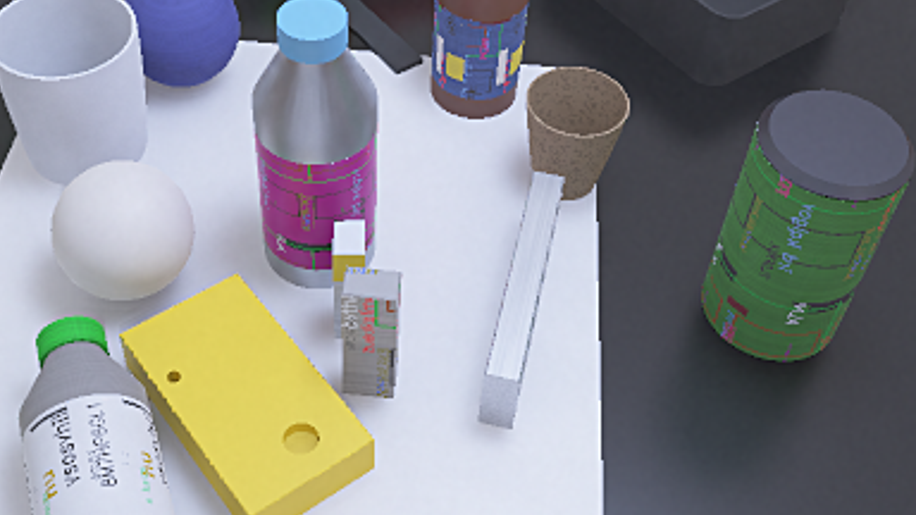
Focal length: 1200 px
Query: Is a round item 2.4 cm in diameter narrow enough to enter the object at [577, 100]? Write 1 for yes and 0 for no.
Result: 1
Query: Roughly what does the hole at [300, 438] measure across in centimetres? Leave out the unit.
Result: 1.6
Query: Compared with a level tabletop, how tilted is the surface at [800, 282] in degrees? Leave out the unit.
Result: 90
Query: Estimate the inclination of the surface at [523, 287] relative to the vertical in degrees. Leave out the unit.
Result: 90
